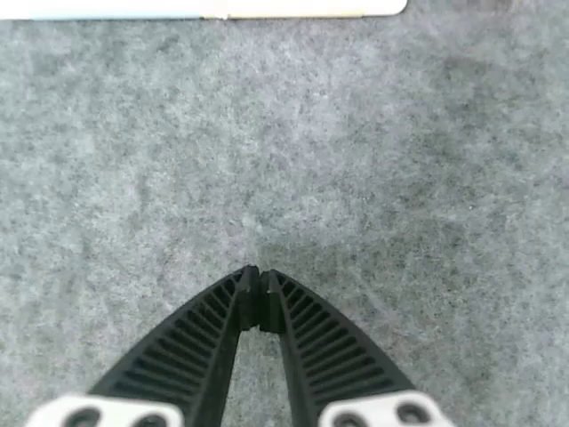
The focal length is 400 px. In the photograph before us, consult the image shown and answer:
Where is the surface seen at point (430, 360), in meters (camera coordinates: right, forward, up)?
(0.048, 0.142, -0.052)

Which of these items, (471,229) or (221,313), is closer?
(221,313)

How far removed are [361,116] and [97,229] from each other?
0.104 meters

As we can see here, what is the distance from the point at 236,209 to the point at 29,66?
93 millimetres

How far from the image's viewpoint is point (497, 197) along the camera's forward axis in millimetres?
152

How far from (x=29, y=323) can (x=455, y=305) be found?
14.8 cm

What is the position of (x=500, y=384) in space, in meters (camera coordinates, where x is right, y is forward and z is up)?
(0.073, 0.142, -0.060)

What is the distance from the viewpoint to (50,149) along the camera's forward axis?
5.67 inches

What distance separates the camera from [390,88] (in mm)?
155

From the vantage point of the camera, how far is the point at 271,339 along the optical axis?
5.42 inches

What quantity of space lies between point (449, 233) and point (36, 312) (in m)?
0.148

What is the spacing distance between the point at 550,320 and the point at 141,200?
15.4 cm

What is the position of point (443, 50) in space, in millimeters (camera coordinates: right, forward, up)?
(59, 158, 64)

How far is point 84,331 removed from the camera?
5.36 inches

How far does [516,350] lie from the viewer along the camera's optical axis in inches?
5.67

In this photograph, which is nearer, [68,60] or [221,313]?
[221,313]

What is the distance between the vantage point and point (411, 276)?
0.477 feet

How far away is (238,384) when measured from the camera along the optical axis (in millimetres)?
136

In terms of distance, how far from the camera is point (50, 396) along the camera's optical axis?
132 mm

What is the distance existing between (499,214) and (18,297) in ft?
0.569
